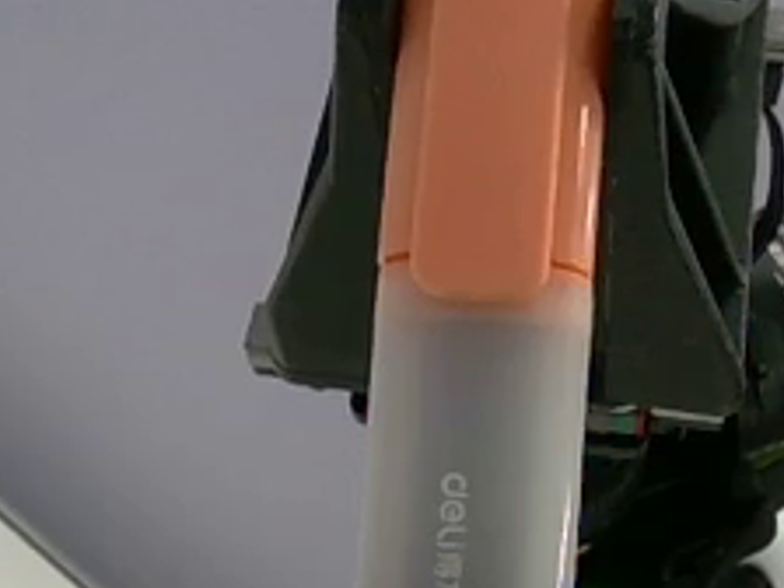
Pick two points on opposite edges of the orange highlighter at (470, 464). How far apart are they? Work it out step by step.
True span ~ 2.2 cm
Edge pixels: (370, 458), (580, 472)
Span in the image = sqrt((580 - 370)**2 + (472 - 458)**2) = 210 px
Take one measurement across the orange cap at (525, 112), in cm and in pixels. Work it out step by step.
True span ~ 2.2 cm
Edge pixels: (398, 103), (604, 119)
Span in the image = sqrt((604 - 398)**2 + (119 - 103)**2) = 207 px
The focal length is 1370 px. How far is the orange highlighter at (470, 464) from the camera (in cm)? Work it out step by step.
Depth = focal length * true span / span in the image = 1370 * 2.2 / 210 = 14.4 cm
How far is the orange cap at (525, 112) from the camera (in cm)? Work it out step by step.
Depth = focal length * true span / span in the image = 1370 * 2.2 / 207 = 14.6 cm
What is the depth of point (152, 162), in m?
0.739
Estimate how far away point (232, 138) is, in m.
0.734
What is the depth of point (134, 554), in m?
0.803
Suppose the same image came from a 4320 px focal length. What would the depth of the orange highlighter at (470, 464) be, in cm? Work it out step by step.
Depth = focal length * true span / span in the image = 4320 * 2.2 / 210 = 45.3 cm
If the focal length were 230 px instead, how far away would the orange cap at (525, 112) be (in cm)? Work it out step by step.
Depth = focal length * true span / span in the image = 230 * 2.2 / 207 = 2.4 cm
